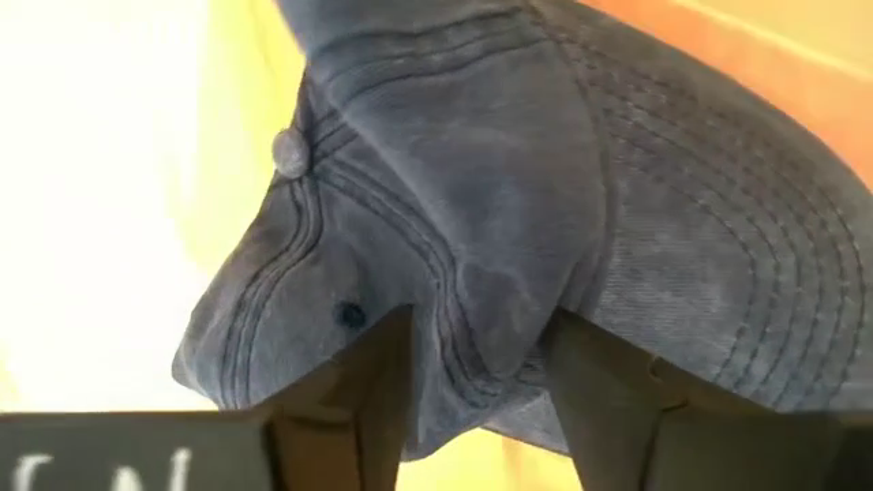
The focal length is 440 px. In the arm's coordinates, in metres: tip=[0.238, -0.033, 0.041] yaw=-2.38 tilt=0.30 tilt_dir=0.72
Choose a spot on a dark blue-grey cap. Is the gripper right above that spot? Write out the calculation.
Dark blue-grey cap: pixel (450, 205)
Where the gripper would land: (481, 326)
Gap right in the picture: about -0.008 m
Gap up in the picture: about 0.030 m
Picture right, in the arm's axes = (cos(yaw), sin(yaw)) = (cos(-2.38), sin(-2.38)) = (-0.724, -0.690)
Picture up, in the arm's axes = (-sin(yaw), cos(yaw)) = (0.690, -0.724)
Move = gap right * picture right + gap up * picture up = -0.008 * (-0.724, -0.690) + 0.030 * (0.690, -0.724) = (0.026, -0.016) m
Target = tip + move = (0.238, -0.033) + (0.026, -0.016) = (0.264, -0.049) m
Length of the move = sqrt(0.026^2 + (-0.016)^2) = 0.031 m
Lined up (within 0.02 m)? 0.031 >= 0.02, so no
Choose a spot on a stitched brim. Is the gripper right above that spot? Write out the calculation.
Stitched brim: pixel (722, 246)
Where the gripper would land: (481, 326)
Gap right in the picture: about 0.054 m
Gap up in the picture: about 0.020 m
Picture right, in the arm's axes = (cos(yaw), sin(yaw)) = (cos(-2.38), sin(-2.38)) = (-0.724, -0.690)
Picture up, in the arm's axes = (-sin(yaw), cos(yaw)) = (0.690, -0.724)
Move = gap right * picture right + gap up * picture up = 0.054 * (-0.724, -0.690) + 0.020 * (0.690, -0.724) = (-0.025, -0.052) m
Target = tip + move = (0.238, -0.033) + (-0.025, -0.052) = (0.213, -0.085) m
Length of the move = sqrt((-0.025)^2 + (-0.052)^2) = 0.058 m
Lined up (within 0.02 m)? 0.058 >= 0.02, so no
